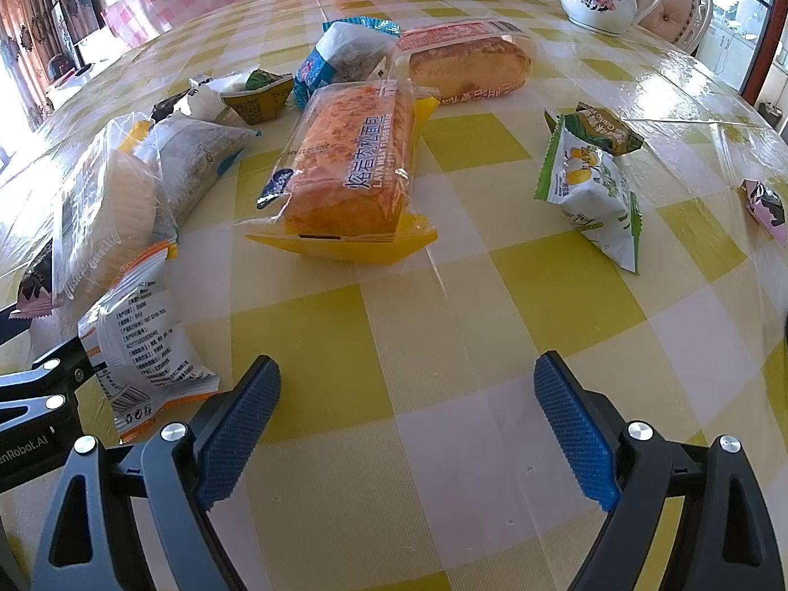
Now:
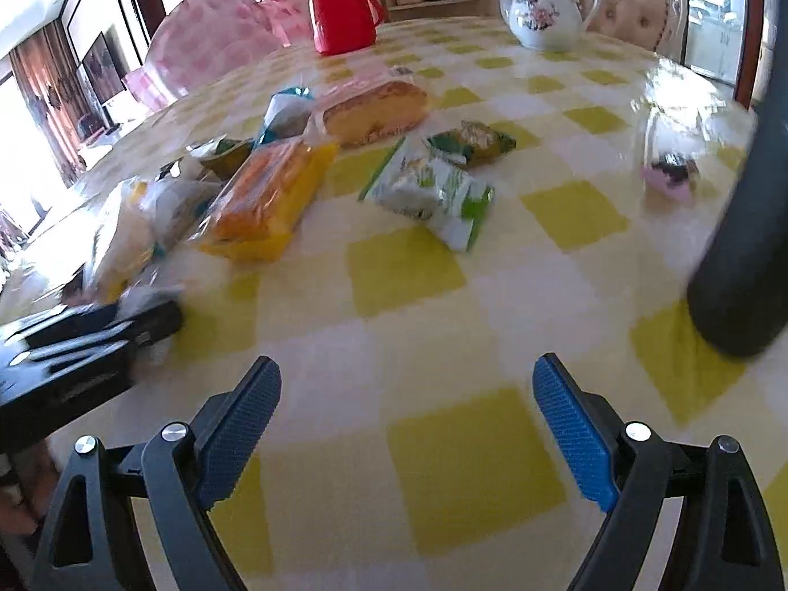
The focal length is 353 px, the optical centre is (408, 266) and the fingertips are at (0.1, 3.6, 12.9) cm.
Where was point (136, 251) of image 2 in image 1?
[134, 227]
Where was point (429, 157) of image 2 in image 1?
[595, 151]
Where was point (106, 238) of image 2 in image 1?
[86, 205]
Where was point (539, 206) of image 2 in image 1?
[675, 224]
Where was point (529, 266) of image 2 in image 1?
[688, 296]
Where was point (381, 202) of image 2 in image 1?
[563, 204]
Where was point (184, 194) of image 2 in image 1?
[203, 142]
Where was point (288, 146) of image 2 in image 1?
[384, 92]
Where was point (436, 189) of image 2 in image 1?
[621, 198]
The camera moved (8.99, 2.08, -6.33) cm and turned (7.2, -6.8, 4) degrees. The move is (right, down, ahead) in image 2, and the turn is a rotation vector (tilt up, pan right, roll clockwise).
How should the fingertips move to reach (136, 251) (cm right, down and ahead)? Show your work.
In image 1: (134, 227)
Lens distortion: too large to triangulate
Depth ≈ 19.5 cm
Right of the camera ≈ -19.3 cm
Down from the camera ≈ -1.1 cm
Offset = (right, down, depth) - fingertips = (-19.3, -1.1, 19.5) - (0.1, 3.6, 12.9) = (-19.4, -4.7, 6.6) cm
Between the fingers? no
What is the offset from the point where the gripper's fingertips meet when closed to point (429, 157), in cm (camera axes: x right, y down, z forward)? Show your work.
In image 1: (595, 151)
Lens distortion: too large to triangulate
Depth ≈ 20.2 cm
Right of the camera ≈ 1.2 cm
Down from the camera ≈ -6.4 cm
Offset = (right, down, depth) - fingertips = (1.2, -6.4, 20.2) - (0.1, 3.6, 12.9) = (1.1, -10.0, 7.3) cm
Between the fingers? no
